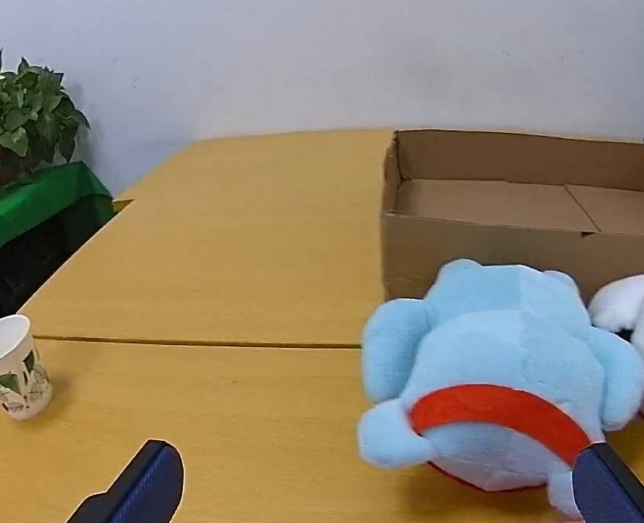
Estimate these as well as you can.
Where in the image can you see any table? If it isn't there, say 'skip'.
[232, 392]
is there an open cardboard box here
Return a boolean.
true
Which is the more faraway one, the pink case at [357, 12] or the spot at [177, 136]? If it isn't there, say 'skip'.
skip
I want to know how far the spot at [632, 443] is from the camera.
about 25.4 centimetres
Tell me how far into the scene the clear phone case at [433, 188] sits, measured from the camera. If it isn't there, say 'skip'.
skip
